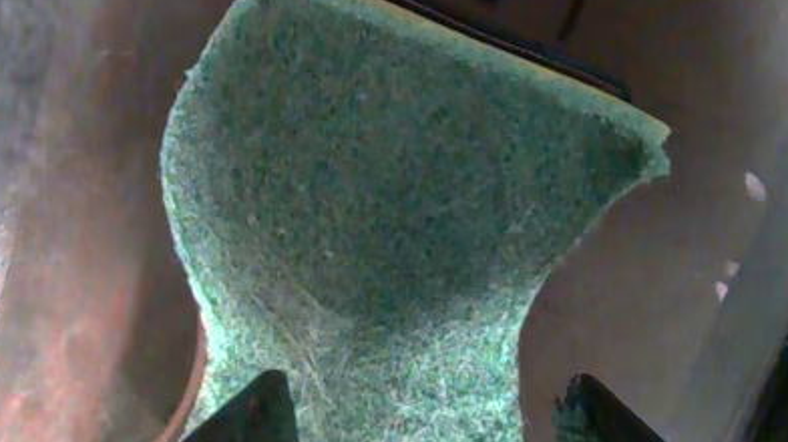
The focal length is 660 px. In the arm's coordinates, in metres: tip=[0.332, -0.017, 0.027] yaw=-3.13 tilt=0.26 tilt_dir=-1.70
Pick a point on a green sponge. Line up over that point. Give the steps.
Green sponge: at (397, 167)
Spot straight below the gripper: (418, 363)
Offset right in the picture ≈ -0.004 m
Offset up in the picture ≈ 0.034 m
Picture right, in the arm's axes = (cos(yaw), sin(yaw)) = (cos(-3.13), sin(-3.13)) = (-1.000, -0.012)
Picture up, in the arm's axes = (-sin(yaw), cos(yaw)) = (0.012, -1.000)
Move = offset right * picture right + offset up * picture up = -0.004 * (-1.000, -0.012) + 0.034 * (0.012, -1.000) = (0.004, -0.034) m
Target = tip + move = (0.332, -0.017) + (0.004, -0.034) = (0.336, -0.051) m
Distance to move = sqrt(0.004^2 + (-0.034)^2) = 0.034 m
Lined up before moving (within 0.02 m)? 0.034 >= 0.02, so no
